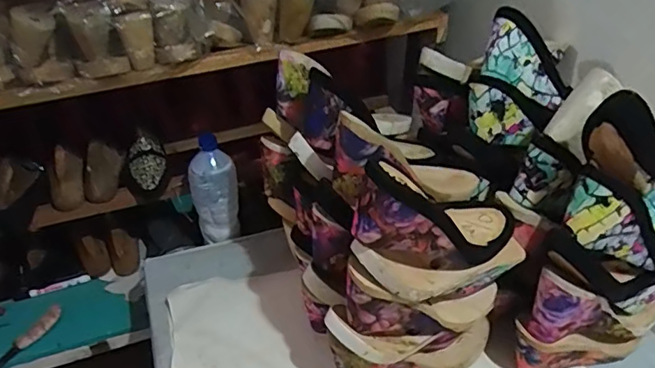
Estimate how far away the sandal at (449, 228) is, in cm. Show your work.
Edge pixels: (362, 196), (522, 261)
Physical size ≈ 19.4 cm
Size in pixels = √((522 - 362)² + (261 - 196)²) = 173 px
Focal length ≈ 530 px
Depth = focal length × physical size / size in pixels = 530 × 19.4 / 173 = 59.4 cm
